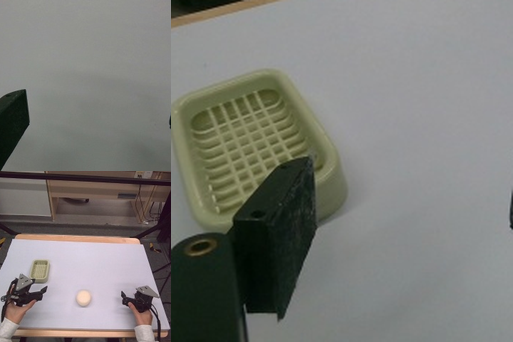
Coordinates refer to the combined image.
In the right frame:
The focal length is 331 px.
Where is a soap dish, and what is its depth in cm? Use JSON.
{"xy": [228, 120], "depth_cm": 23.0}
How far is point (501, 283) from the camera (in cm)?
17.4
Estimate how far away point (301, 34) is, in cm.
33.7
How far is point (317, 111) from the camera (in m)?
0.263
